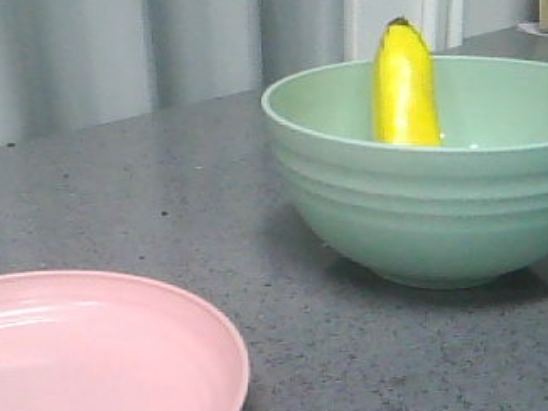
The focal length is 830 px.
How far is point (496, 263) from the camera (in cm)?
40.8
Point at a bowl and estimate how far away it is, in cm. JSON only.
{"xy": [462, 213], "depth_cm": 37.5}
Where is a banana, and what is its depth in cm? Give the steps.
Position in the image: (403, 95)
Opposite edges: (375, 80), (432, 80)
Span in pixels = 432 - 375 = 57 px
Actual span ≈ 3.4 cm
Depth = focal length × actual span / span in pixels = 830 × 3.4 / 57 = 49.5 cm
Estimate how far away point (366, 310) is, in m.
0.43
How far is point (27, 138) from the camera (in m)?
0.73
